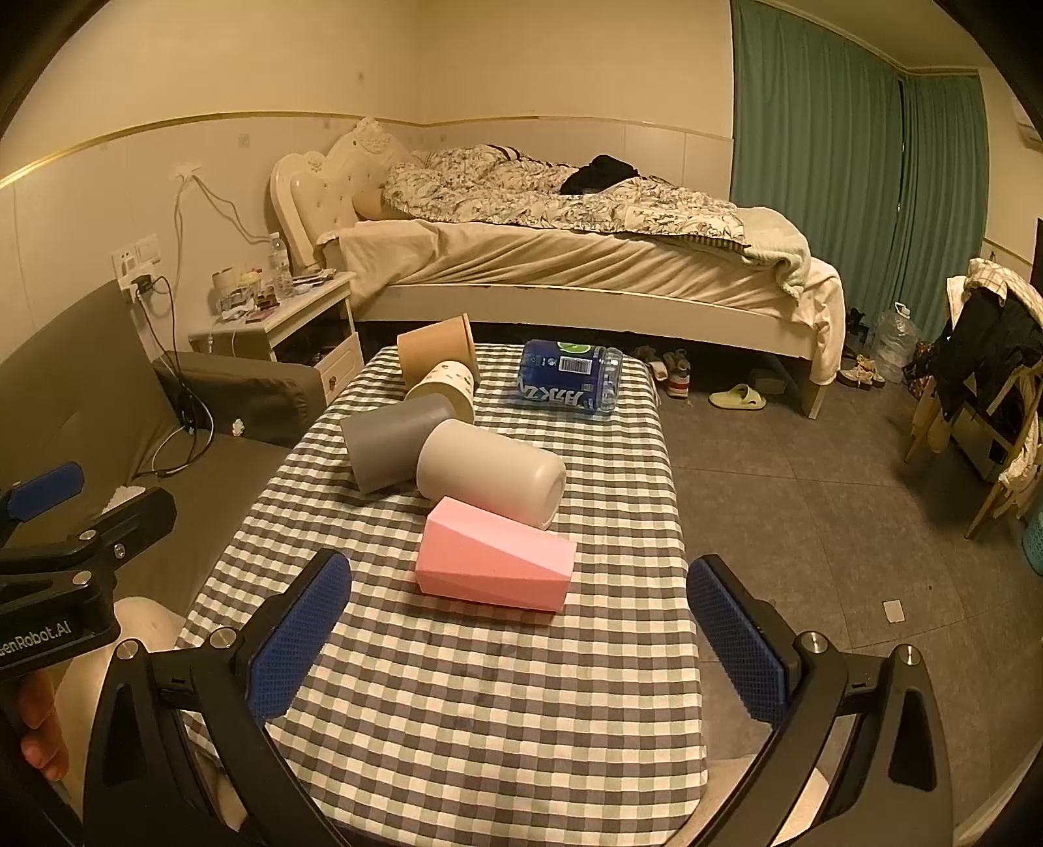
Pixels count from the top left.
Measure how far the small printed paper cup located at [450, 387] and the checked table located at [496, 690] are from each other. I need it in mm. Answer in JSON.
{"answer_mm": 265}
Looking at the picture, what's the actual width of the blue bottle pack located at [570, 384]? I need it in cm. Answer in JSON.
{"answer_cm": 6.9}
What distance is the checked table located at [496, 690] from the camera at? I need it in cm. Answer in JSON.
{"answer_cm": 21.7}
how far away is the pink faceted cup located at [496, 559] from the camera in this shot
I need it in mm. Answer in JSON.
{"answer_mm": 239}
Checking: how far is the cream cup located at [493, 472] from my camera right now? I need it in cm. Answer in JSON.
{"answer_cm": 29.1}
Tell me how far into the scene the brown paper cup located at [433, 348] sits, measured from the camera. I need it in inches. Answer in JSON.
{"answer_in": 17.6}
